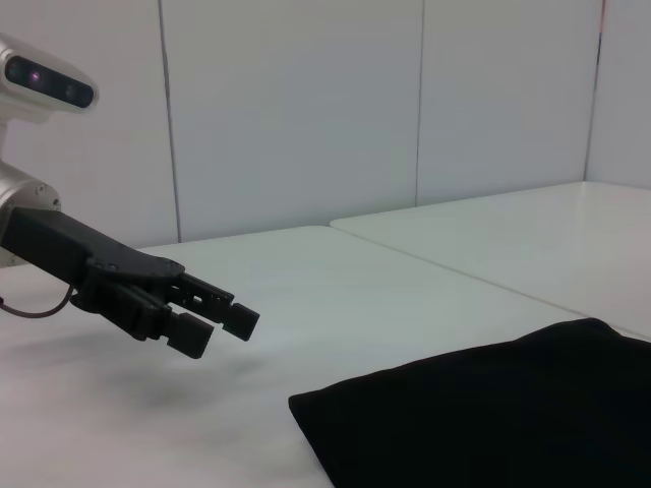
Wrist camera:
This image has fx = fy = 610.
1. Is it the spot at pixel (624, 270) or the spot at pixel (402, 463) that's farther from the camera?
the spot at pixel (624, 270)
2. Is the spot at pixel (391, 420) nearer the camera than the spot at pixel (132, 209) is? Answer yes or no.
yes
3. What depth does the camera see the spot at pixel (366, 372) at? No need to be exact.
17 inches
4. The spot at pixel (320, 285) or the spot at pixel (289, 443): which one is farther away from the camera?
the spot at pixel (320, 285)
